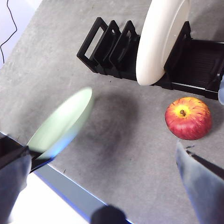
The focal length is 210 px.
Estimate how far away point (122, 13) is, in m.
0.621
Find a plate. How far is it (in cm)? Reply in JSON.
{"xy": [62, 122], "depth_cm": 46.0}
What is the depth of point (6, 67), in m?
0.855
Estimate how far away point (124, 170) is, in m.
0.427
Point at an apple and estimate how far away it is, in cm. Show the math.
Location: (188, 117)
Opposite edges: (188, 97), (188, 139)
Size in pixels = 139 − 97 = 42 px
Actual size ≈ 7.1 cm
Distance = focal length × actual size ÷ size in pixels = 210 × 7.1 ÷ 42 = 35.5 cm
